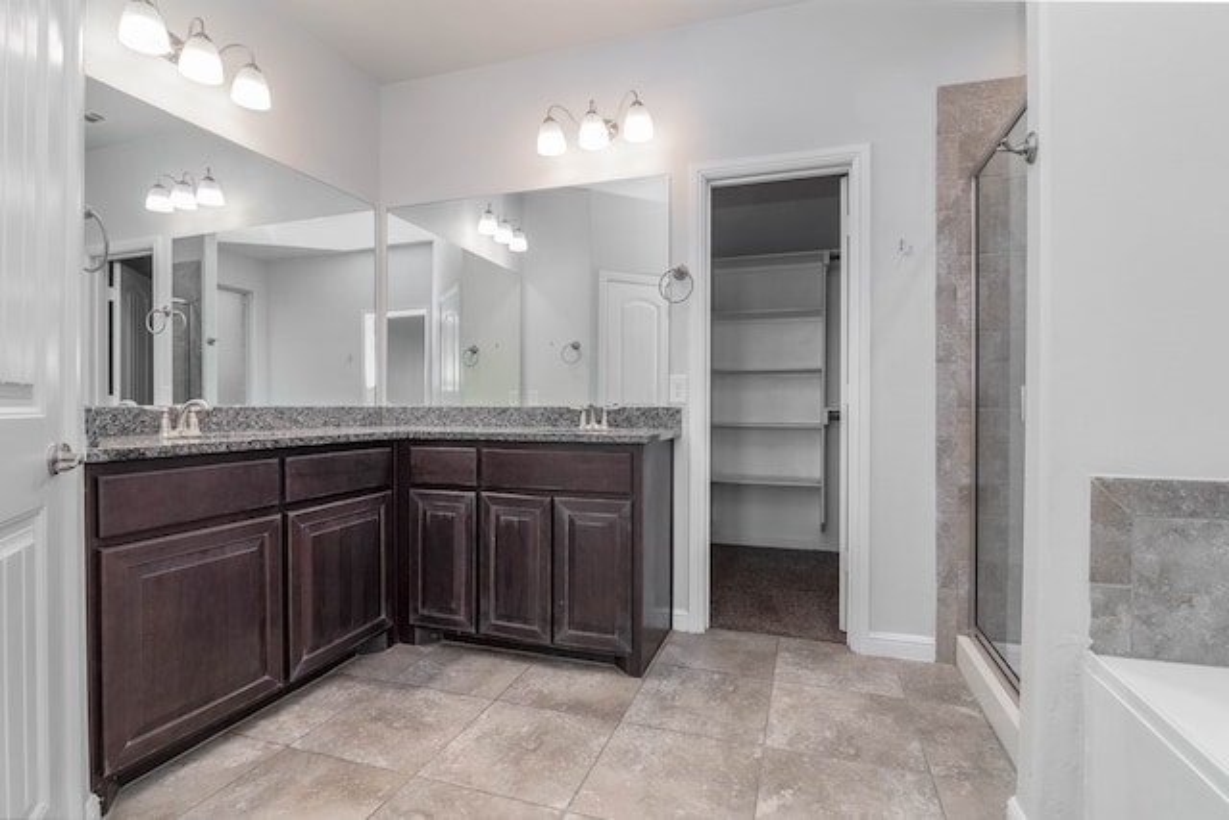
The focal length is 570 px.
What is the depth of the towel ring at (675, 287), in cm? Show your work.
Edges: (677, 265), (677, 304)
True size ≈ 17.9 cm
Apparent size = 304 - 265 = 39 px
Depth = focal length · true size / apparent size = 570 · 17.9 / 39 = 261.6 cm
